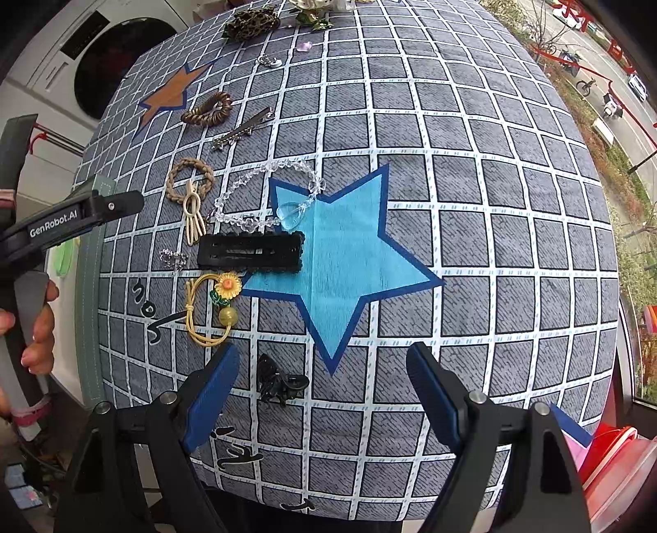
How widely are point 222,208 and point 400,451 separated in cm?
22.1

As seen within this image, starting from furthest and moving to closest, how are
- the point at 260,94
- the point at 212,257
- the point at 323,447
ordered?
1. the point at 260,94
2. the point at 212,257
3. the point at 323,447

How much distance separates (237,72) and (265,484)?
40.9 centimetres

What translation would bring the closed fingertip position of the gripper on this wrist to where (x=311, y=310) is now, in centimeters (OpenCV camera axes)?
(-0.8, -1.7, 2.9)

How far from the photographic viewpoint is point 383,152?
15.9cm

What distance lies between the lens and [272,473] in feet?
0.495

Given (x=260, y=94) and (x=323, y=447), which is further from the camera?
(x=260, y=94)

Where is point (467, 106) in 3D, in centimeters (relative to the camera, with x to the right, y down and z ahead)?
(12.4, -14.7, 14.9)

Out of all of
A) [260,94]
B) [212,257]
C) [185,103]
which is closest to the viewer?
[212,257]

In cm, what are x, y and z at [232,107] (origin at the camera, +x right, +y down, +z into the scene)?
(-8.6, -16.6, 19.0)

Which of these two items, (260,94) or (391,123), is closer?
(391,123)

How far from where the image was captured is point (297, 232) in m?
0.159

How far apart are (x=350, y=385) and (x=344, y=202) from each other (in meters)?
0.118

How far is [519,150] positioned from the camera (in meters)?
0.137

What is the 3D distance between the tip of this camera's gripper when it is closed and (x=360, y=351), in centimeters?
3.1

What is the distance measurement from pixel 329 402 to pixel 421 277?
98 mm

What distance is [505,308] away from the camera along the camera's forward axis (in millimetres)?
132

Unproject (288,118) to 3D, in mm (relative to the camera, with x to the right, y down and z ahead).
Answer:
(-28, -136, 181)

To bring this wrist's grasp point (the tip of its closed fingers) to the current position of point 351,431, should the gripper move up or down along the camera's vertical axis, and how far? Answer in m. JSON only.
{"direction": "down", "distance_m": 0.063}

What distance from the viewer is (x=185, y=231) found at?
18.8cm

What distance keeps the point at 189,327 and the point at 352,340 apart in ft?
0.382

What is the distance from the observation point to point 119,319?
7.89 inches

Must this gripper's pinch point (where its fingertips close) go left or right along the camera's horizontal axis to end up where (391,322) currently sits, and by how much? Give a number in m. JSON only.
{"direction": "right", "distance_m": 0.041}

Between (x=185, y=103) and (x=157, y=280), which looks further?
(x=185, y=103)

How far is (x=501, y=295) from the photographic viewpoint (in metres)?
0.133

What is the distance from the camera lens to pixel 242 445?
15.6cm

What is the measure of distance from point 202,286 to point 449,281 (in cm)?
17.4
